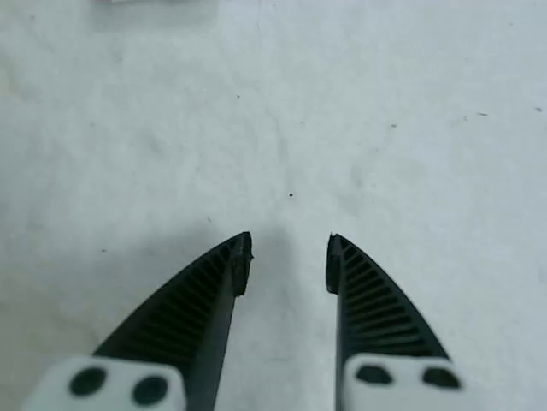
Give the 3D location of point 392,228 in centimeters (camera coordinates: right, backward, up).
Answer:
(5.1, -17.7, -1.0)

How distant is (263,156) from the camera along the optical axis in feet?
0.565

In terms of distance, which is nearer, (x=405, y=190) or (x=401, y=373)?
(x=401, y=373)

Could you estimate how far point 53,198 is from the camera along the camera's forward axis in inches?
6.13

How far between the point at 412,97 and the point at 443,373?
0.476 ft

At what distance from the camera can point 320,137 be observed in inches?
7.03

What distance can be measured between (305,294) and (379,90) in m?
0.104

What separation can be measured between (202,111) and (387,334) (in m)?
0.122

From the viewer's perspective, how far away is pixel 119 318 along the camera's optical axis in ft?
0.494

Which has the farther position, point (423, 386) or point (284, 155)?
point (284, 155)

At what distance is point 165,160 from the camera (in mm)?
165

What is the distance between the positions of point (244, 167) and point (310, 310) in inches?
2.67

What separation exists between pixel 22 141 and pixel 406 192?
0.549ft

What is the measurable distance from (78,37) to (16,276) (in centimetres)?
10.4

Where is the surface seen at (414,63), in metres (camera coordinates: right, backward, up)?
(0.067, -0.194, 0.071)

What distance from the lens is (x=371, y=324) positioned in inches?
3.86

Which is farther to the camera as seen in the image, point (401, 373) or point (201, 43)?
point (201, 43)

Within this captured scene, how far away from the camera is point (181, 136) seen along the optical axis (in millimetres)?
168

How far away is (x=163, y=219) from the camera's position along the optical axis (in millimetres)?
160

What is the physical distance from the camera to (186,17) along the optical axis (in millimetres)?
177

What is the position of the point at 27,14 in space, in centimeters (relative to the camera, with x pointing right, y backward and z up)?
(-11.0, -16.6, 8.3)
